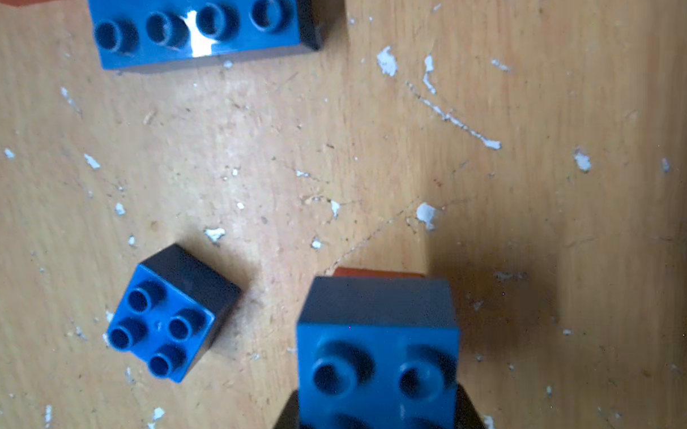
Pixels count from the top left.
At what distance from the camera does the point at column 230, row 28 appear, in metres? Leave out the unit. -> 0.105
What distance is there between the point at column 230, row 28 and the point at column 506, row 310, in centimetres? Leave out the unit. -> 12.3
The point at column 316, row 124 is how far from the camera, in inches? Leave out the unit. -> 5.1
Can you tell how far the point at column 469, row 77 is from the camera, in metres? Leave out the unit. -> 0.116
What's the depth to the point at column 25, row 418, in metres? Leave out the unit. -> 0.188
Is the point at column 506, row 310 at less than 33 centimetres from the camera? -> yes
